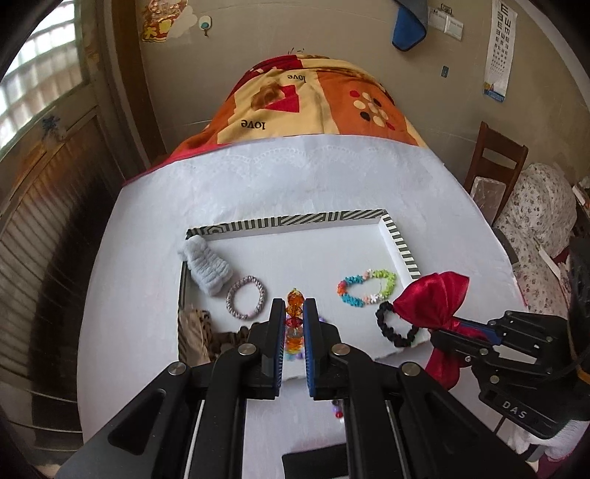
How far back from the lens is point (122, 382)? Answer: 0.208 m.
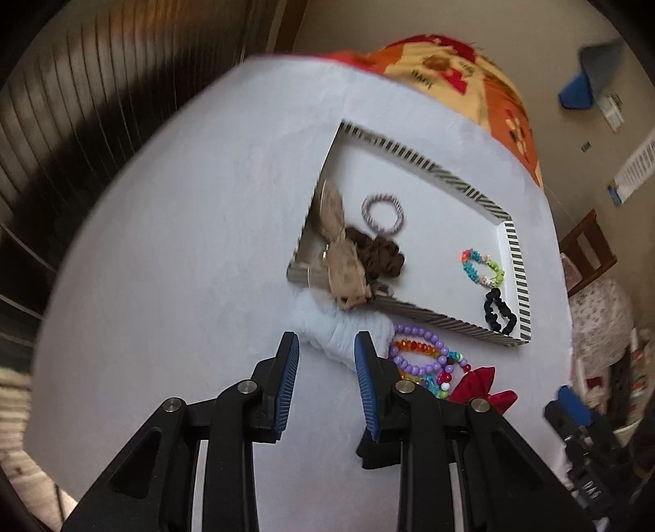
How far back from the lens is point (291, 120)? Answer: 0.309 m.
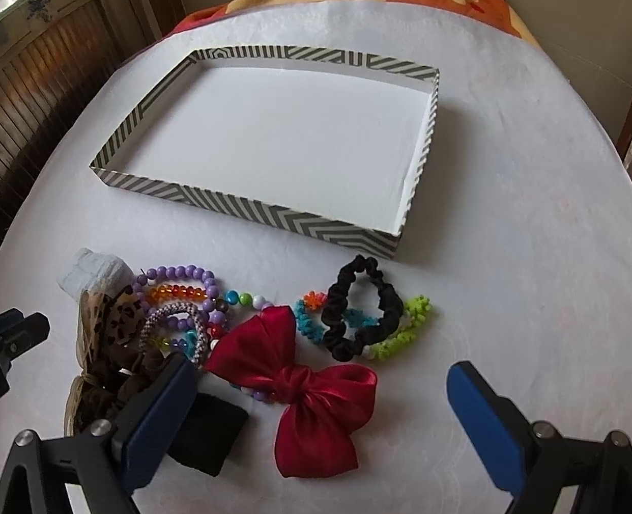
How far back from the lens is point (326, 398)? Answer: 0.160 m.
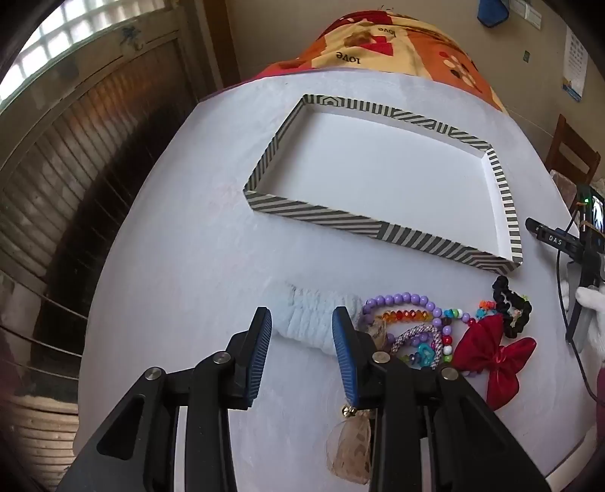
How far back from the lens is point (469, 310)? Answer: 0.192 m.
